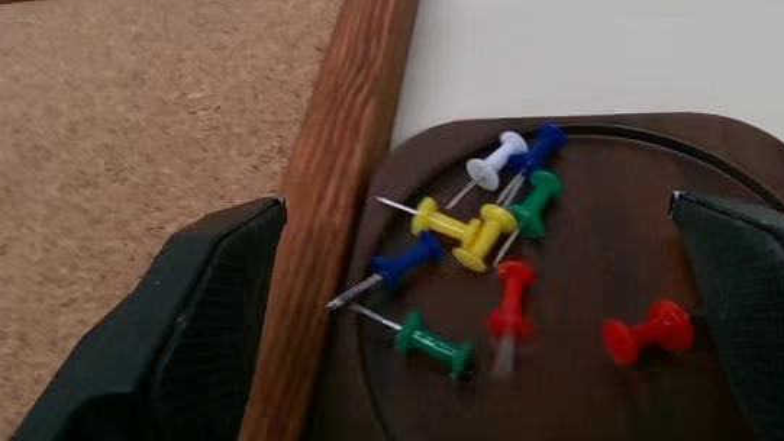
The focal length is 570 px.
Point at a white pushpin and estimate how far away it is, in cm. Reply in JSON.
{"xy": [481, 169], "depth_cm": 13.0}
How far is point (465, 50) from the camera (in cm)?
17.3
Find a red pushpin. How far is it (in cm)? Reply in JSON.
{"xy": [668, 328], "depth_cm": 9.9}
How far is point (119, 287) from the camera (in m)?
0.127
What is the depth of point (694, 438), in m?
0.090
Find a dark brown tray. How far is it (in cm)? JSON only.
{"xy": [584, 431], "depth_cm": 9.5}
